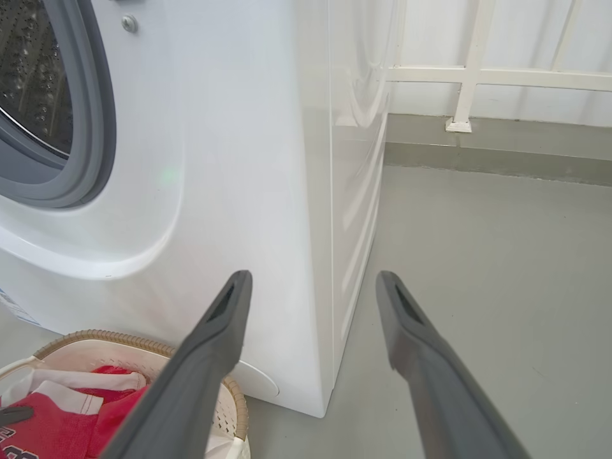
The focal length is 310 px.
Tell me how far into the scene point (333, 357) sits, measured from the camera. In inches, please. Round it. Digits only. 13
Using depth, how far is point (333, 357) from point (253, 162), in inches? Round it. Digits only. 9
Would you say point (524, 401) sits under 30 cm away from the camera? no
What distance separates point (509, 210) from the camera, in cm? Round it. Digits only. 72
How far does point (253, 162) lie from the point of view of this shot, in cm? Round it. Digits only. 16
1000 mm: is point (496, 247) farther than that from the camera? no
